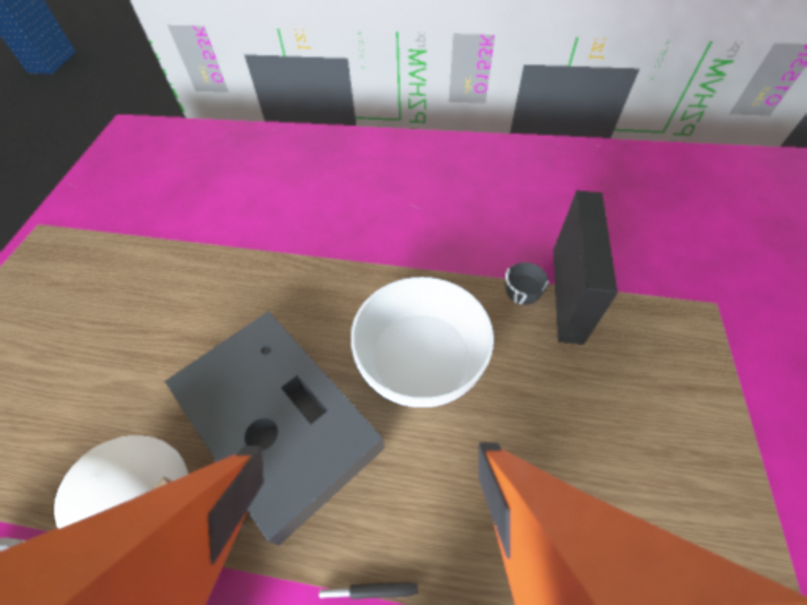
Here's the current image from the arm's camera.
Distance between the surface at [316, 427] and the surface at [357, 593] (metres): 0.10
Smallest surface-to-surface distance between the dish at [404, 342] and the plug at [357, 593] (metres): 0.10
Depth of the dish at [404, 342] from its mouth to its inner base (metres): 0.03
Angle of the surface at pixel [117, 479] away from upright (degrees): 69
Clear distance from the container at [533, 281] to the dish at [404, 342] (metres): 0.04
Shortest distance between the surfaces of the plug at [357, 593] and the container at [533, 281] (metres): 0.22
